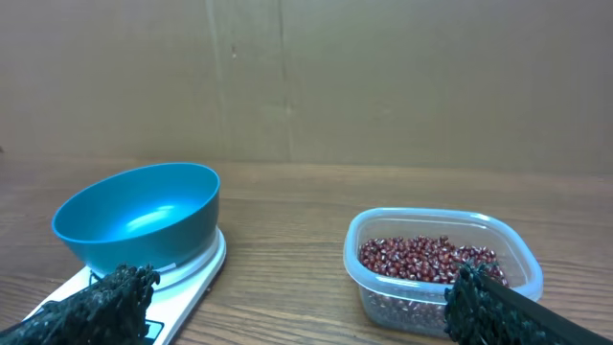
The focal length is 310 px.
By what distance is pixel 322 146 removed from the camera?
2.063 ft

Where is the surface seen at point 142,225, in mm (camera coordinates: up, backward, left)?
(-70, -394, 206)

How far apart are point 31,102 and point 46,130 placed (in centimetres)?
7.3

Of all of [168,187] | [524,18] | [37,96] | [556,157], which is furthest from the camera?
[37,96]

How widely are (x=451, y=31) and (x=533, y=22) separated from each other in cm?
11.5

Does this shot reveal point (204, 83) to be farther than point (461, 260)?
Yes

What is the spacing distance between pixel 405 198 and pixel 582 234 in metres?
0.220

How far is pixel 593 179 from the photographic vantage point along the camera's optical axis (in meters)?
0.511

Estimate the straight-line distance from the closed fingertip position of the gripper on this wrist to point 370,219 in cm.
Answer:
25.0

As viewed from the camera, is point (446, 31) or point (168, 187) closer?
point (168, 187)

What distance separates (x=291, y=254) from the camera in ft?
1.279

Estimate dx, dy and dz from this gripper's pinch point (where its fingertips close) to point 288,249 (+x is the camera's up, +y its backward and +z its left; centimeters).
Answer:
(-6.7, -30.5, 1.9)

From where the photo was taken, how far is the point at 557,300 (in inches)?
11.88

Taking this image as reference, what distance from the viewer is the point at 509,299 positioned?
0.238 feet

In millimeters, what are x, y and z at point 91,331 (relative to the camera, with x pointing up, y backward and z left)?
(-37, -71, 49)

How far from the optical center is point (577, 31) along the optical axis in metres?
0.463

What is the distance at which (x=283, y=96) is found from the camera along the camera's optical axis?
60.6cm

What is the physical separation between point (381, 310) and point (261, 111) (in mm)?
458

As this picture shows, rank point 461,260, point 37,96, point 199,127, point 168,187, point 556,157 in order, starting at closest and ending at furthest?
1. point 461,260
2. point 168,187
3. point 556,157
4. point 199,127
5. point 37,96

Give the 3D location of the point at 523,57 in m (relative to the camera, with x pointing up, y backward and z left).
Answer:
(0.181, -0.491, -0.350)

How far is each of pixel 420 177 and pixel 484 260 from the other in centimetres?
27.2

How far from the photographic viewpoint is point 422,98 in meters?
0.550

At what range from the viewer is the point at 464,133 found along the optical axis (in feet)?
1.828

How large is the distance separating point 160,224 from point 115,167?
0.397m

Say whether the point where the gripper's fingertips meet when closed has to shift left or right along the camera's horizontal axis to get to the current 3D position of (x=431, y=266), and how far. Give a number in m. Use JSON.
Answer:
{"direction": "right", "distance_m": 0.119}

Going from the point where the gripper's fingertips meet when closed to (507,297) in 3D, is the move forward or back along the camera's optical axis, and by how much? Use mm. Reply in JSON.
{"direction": "back", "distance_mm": 22}

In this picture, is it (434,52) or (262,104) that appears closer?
(434,52)
